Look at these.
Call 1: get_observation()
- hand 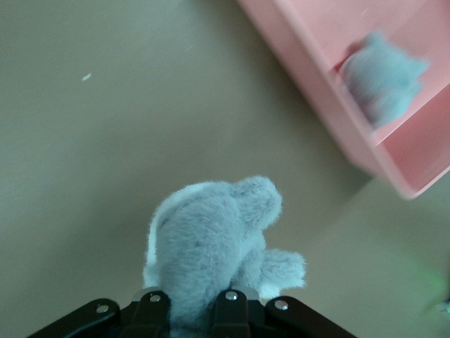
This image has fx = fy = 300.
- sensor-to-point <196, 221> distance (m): 0.130
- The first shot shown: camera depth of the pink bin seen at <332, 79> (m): 0.261
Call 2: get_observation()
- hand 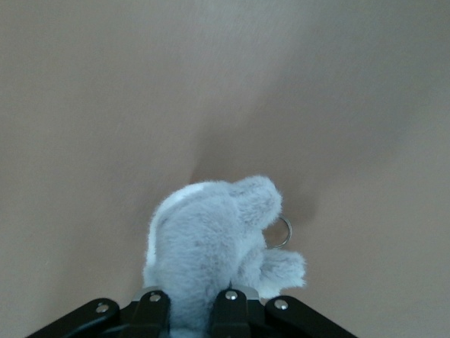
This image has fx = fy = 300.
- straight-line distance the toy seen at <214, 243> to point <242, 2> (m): 0.151
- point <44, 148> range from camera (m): 0.207
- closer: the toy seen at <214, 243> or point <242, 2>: toy seen at <214, 243>
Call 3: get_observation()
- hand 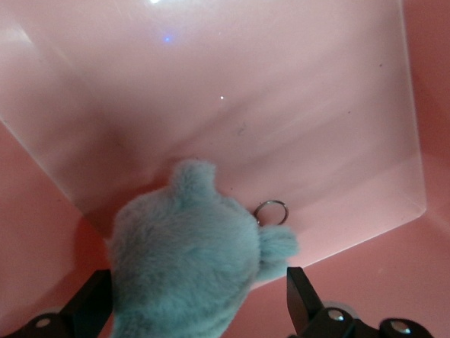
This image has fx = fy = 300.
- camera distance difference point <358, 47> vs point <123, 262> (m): 0.024
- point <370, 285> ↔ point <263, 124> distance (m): 0.132
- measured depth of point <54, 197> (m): 0.169
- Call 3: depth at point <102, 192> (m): 0.177
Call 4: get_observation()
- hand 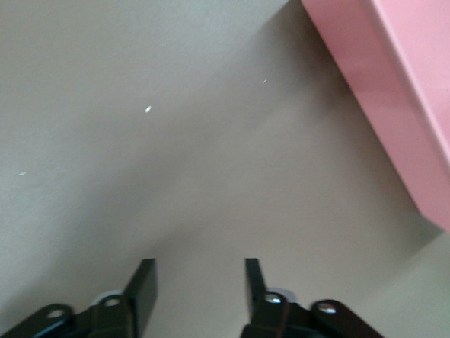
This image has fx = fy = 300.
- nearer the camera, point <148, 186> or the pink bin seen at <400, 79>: pink bin seen at <400, 79>
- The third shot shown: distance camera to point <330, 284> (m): 0.212
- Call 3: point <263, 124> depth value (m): 0.173
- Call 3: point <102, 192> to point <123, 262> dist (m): 0.056
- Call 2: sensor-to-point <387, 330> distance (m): 0.221
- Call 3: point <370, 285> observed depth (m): 0.201
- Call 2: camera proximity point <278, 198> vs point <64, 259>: point <278, 198>
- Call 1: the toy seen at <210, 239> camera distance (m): 0.126
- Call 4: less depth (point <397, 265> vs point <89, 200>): point <89, 200>
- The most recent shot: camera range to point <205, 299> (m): 0.330
